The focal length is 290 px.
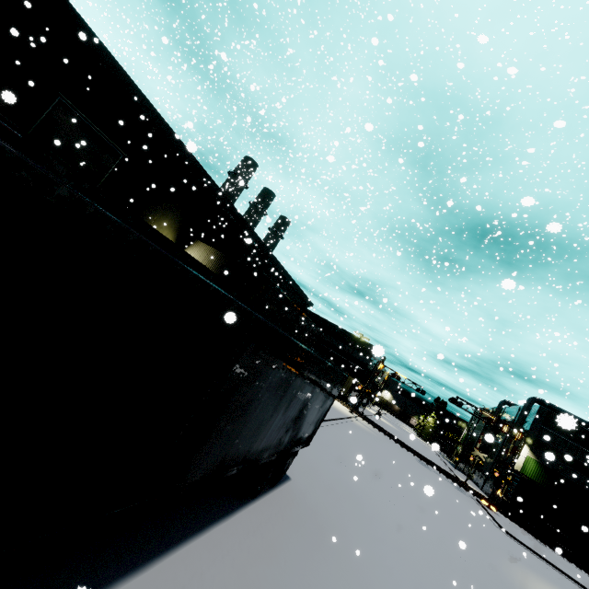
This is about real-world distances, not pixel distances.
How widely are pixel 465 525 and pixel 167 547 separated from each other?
71.4 feet

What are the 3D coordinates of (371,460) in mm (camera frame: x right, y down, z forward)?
(5313, 11484, 20359)

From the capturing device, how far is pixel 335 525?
8.80 meters

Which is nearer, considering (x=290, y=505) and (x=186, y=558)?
(x=186, y=558)

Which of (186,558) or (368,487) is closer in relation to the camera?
(186,558)

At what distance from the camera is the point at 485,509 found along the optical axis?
29.9 m

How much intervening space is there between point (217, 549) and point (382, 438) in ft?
116

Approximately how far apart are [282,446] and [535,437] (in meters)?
50.0

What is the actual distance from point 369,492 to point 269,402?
11.5 m

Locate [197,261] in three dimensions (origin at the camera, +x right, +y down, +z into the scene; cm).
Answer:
(-88, -30, 267)

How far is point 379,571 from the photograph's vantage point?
7.93 m

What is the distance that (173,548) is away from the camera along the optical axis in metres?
4.84

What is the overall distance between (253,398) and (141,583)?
2796mm

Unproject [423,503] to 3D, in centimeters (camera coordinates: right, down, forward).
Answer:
(779, 1261, 1773)

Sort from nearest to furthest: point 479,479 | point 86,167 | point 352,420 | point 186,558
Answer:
1. point 186,558
2. point 86,167
3. point 352,420
4. point 479,479

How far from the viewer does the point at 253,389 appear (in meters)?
4.75

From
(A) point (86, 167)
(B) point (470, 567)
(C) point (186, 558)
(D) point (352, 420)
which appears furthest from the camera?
(D) point (352, 420)

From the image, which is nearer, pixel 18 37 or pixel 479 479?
pixel 18 37

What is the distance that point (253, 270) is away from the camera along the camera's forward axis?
20.0 metres

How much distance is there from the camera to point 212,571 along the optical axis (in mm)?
4867

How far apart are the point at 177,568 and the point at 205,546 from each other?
810mm

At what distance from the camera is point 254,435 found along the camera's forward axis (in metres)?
5.66

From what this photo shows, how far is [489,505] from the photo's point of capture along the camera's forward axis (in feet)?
103
